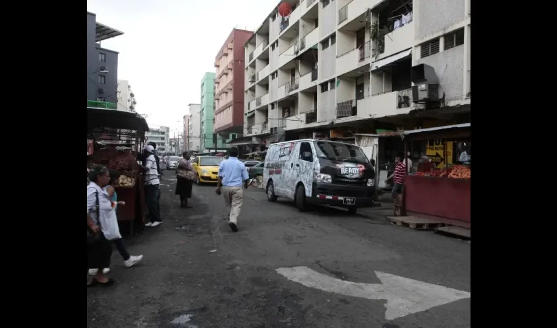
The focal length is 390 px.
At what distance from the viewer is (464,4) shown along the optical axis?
49.6ft

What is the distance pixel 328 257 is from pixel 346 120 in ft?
58.1

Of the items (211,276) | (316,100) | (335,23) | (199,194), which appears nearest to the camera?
(211,276)

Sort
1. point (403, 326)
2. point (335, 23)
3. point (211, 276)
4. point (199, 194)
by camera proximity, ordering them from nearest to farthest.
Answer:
point (403, 326) < point (211, 276) < point (199, 194) < point (335, 23)

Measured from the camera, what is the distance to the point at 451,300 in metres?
4.32

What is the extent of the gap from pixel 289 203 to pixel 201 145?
6674 centimetres

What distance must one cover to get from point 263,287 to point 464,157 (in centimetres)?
984

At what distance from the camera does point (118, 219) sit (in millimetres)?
7426

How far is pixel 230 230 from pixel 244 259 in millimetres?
2466

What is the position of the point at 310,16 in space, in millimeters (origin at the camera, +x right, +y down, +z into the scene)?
(2475, -11457, 30469)

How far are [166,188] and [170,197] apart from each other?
4.40 meters

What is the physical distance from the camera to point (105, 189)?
4.83 meters

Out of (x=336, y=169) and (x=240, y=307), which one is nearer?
(x=240, y=307)

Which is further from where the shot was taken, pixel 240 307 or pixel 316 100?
pixel 316 100

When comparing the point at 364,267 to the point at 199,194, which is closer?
the point at 364,267

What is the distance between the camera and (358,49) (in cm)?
2242

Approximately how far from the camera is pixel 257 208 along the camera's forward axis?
11.9 m

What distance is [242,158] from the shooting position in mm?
41750

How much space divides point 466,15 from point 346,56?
920 cm

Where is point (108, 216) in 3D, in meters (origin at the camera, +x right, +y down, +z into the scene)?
(-2.07, 0.63, 4.77)

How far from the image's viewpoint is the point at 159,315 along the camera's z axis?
382cm

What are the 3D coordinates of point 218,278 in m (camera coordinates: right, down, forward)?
(-0.76, 1.45, 4.96)

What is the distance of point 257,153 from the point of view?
35.2 meters
